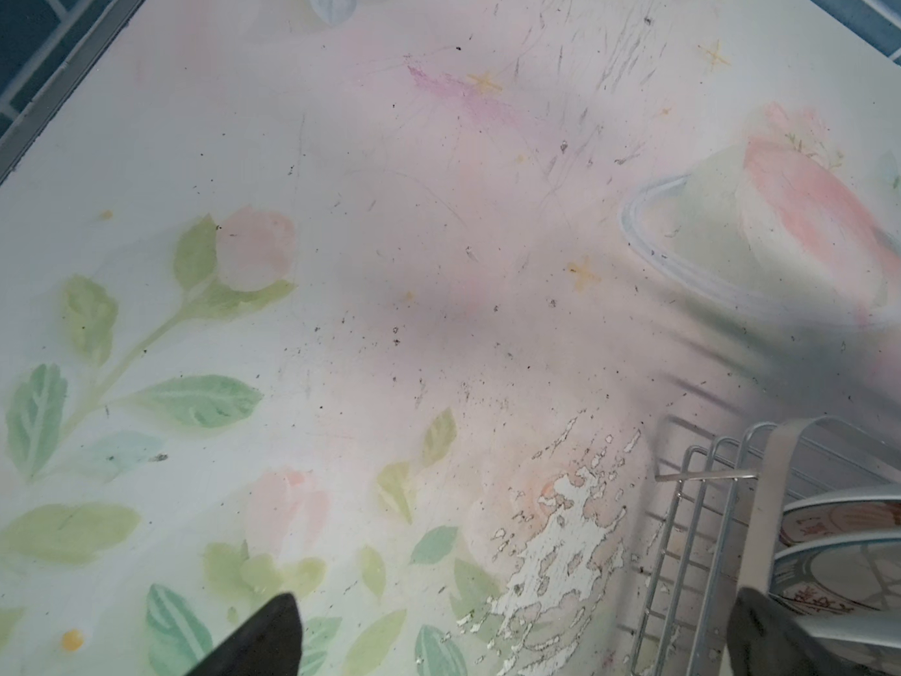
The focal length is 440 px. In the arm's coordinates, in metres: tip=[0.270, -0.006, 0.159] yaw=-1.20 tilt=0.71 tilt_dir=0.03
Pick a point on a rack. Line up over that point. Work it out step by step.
Rack: at (694, 539)
Where the gripper would land: (429, 515)
Error right in the picture ~ 0.165 m
Error up in the picture ~ -0.021 m
Picture right, in the arm's axes = (cos(yaw), sin(yaw)) = (cos(-1.20), sin(-1.20)) = (0.362, -0.932)
Picture up, in the arm's axes = (-sin(yaw), cos(yaw)) = (0.932, 0.362)
Move = error right * picture right + error up * picture up = 0.165 * (0.362, -0.932) + (-0.021) * (0.932, 0.362) = (0.040, -0.161) m
Goal = tip + move = (0.270, -0.006) + (0.040, -0.161) = (0.310, -0.167) m
Distance to move = sqrt(0.040**2 + (-0.161)**2) = 0.166 m
Lined up to begin with (within 0.02 m)? 0.166 >= 0.02, so no
